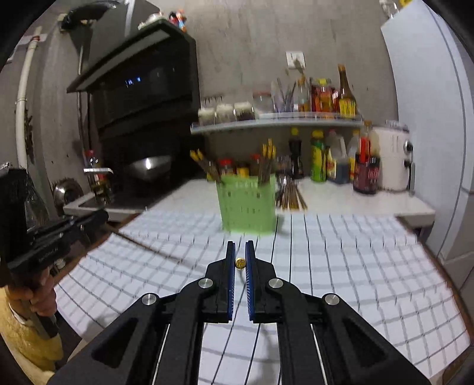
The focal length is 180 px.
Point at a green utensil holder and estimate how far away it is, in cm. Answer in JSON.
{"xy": [246, 203], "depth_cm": 42.9}
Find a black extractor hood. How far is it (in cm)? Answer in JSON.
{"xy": [140, 79], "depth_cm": 78.0}
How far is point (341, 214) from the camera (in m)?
0.499
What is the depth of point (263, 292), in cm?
7.6
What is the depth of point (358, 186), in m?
0.617
